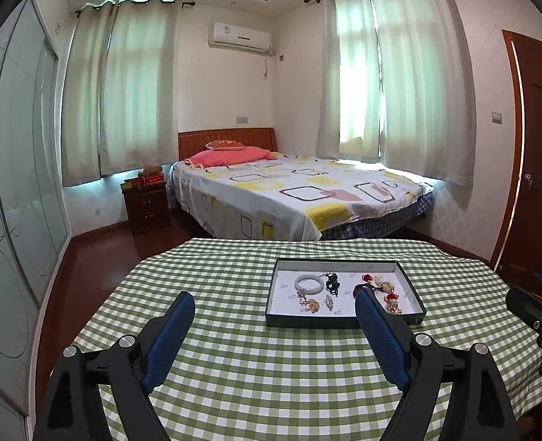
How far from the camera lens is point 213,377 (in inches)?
11.70

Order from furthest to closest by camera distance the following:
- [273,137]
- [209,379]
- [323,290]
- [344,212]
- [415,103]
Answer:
[273,137], [415,103], [344,212], [323,290], [209,379]

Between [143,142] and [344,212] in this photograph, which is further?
[143,142]

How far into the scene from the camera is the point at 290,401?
10.07 inches

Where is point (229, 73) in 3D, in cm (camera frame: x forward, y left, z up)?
(249.5, 54.5, 191.2)

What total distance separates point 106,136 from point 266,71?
2.26 metres

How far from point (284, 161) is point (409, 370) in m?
2.38

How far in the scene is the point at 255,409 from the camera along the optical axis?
0.800 feet

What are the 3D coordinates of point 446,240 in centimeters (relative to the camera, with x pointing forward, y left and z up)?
(154.8, -150.7, -15.2)

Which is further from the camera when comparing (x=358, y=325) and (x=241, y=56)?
(x=241, y=56)

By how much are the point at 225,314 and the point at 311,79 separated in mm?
2716

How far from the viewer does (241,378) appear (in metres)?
0.30

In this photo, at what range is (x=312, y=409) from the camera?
0.791ft

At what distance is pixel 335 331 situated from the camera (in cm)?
38.6

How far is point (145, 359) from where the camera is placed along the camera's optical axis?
0.206ft

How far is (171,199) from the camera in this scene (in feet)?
7.96

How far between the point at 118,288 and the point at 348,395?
1.928 feet

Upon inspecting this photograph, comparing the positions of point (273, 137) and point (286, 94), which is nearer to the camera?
point (286, 94)

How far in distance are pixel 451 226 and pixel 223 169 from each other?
6.680ft

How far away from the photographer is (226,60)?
2.41m

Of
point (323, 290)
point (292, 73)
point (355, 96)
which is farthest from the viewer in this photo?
point (292, 73)

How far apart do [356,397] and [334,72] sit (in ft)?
8.32

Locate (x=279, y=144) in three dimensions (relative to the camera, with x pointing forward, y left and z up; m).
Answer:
(3.064, -0.111, 1.047)
